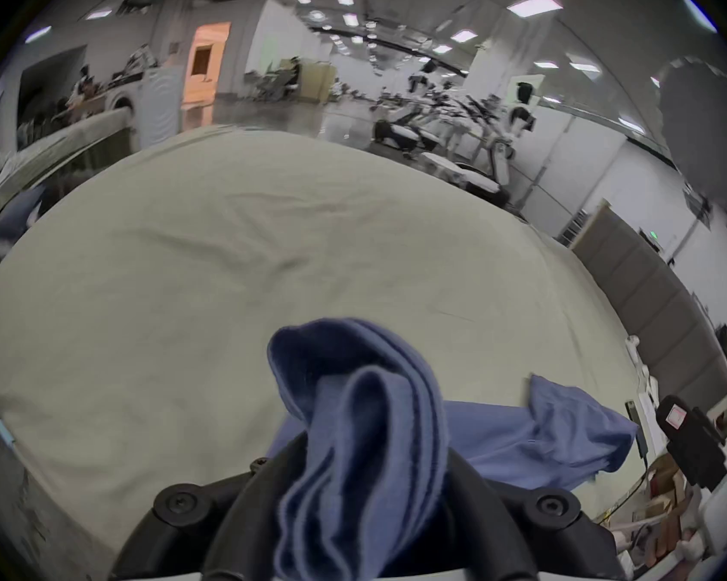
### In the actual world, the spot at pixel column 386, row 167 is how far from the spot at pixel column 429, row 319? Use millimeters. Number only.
780

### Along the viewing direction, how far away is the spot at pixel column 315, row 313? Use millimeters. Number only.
285

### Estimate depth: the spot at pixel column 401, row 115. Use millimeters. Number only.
3131

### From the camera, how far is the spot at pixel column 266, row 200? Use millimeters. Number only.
441

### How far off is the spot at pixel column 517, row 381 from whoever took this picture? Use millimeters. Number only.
300

